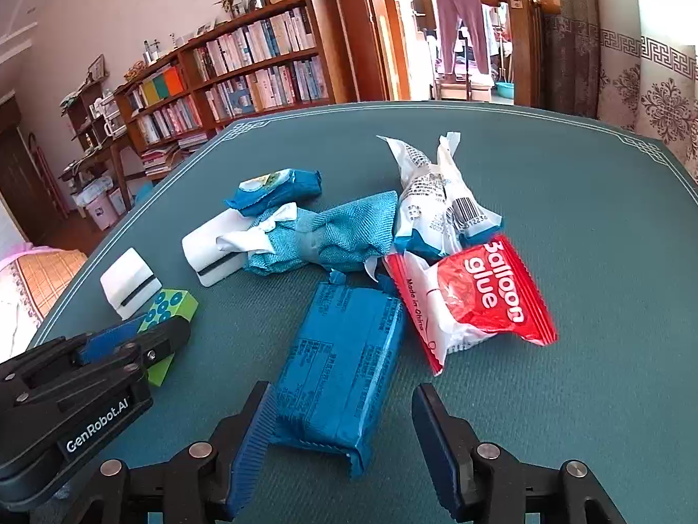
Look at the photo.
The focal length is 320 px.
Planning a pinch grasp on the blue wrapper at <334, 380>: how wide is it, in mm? about 47 mm
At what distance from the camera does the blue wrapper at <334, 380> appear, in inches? about 5.2 in
